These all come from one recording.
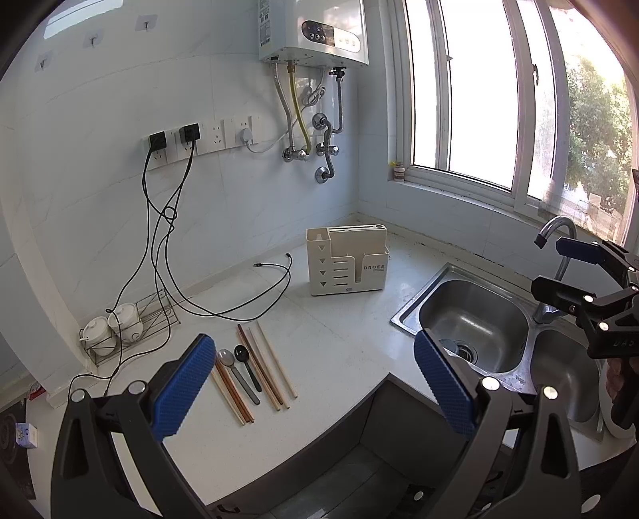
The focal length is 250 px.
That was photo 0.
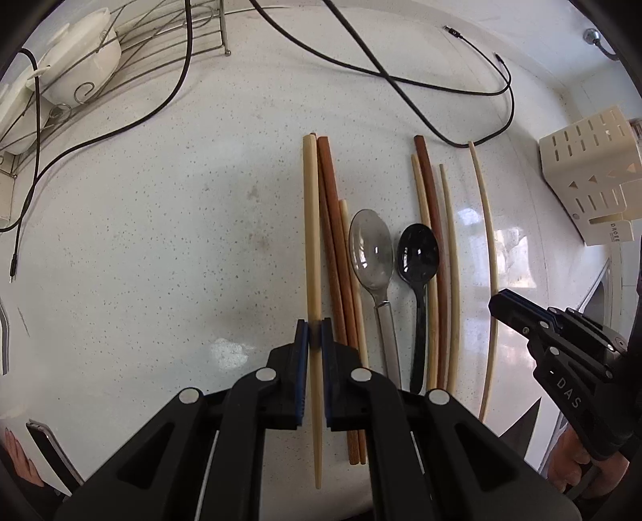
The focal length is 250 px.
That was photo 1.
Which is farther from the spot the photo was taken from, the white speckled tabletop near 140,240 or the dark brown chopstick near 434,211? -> dark brown chopstick
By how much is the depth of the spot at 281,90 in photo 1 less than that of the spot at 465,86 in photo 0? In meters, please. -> 0.436
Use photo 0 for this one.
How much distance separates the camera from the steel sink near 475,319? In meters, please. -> 0.690
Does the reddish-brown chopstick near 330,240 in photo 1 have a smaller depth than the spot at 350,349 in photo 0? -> Yes
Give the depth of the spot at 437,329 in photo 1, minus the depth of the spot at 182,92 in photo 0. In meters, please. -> -0.275
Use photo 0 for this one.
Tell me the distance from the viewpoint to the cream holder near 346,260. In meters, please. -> 0.616
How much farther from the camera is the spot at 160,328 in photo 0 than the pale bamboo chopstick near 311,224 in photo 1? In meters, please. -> 0.451
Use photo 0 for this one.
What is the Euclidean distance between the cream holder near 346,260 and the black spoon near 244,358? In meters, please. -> 0.341
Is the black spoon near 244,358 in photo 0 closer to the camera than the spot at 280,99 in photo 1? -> No
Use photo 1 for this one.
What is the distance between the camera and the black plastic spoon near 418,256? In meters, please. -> 0.153
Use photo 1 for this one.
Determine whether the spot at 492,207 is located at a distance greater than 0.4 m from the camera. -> No
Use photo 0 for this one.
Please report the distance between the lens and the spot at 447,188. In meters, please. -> 0.801
